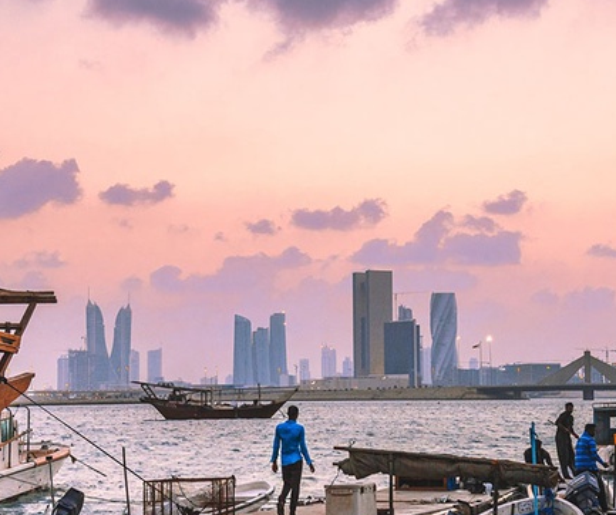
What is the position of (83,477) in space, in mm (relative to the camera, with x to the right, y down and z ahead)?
(-12005, 11735, 45826)

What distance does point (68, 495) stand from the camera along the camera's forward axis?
633 inches

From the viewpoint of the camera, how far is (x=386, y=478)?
3980 cm

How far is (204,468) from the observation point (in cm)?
4934

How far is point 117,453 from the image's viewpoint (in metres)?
63.7

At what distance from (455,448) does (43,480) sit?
117ft

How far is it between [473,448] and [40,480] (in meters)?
36.2

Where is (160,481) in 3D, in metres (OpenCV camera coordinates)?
(-2.94, 4.45, 17.08)

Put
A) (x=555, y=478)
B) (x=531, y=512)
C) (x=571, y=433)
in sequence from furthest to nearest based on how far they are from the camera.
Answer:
(x=571, y=433) → (x=531, y=512) → (x=555, y=478)

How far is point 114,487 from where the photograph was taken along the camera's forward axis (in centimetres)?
4086

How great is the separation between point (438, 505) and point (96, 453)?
49083 mm

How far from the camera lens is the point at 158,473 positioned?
46.8m

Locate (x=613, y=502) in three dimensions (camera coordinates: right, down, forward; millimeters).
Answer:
(8860, 7117, 25240)

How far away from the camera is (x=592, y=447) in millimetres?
23618

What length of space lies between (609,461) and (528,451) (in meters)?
14.8

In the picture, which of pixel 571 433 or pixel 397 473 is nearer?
pixel 397 473

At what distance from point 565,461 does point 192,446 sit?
49.3 metres

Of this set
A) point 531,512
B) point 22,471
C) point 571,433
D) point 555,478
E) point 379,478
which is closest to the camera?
point 555,478

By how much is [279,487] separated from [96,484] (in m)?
9.82

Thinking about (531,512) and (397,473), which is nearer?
(397,473)

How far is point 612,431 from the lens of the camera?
39.3 m

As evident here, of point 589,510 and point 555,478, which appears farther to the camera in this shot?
point 589,510

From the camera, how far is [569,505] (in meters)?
21.4
